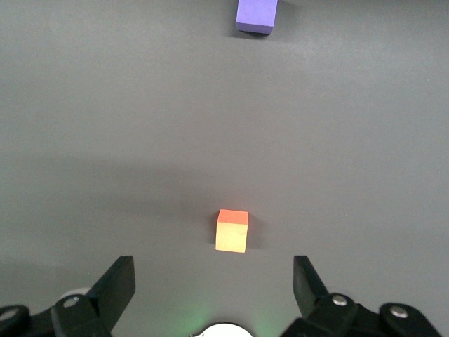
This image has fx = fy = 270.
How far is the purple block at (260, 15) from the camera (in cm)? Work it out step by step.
Actual span ≈ 6.1 cm
Opposite edges: (237, 12), (274, 17)
Span in the image = √((274 − 237)² + (17 − 12)²) = 37 px
Distance from the camera = focal length × actual span ÷ span in the image = 270 × 6.1 ÷ 37 = 44.5 cm
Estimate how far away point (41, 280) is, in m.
0.67
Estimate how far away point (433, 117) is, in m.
0.50
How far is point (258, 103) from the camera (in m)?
0.52
